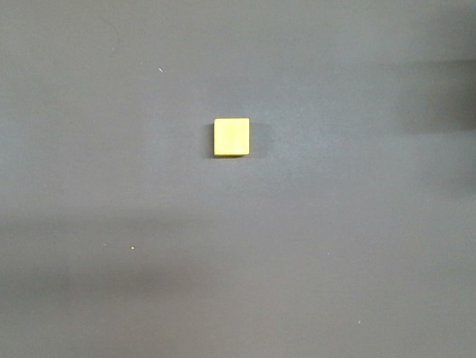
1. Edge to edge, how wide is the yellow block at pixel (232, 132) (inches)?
2.0 in.
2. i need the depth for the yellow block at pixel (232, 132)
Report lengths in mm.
537 mm.
